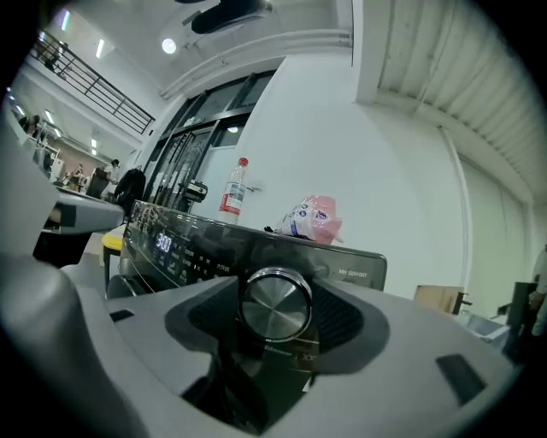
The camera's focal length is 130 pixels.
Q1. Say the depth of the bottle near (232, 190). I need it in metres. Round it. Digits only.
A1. 0.37

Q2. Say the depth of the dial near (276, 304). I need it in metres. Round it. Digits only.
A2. 0.09

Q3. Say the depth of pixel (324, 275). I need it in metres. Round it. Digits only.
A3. 0.12

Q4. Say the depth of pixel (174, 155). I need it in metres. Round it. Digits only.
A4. 2.06

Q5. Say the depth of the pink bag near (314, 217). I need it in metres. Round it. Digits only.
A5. 0.38

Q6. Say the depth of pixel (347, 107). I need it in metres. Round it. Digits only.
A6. 0.97

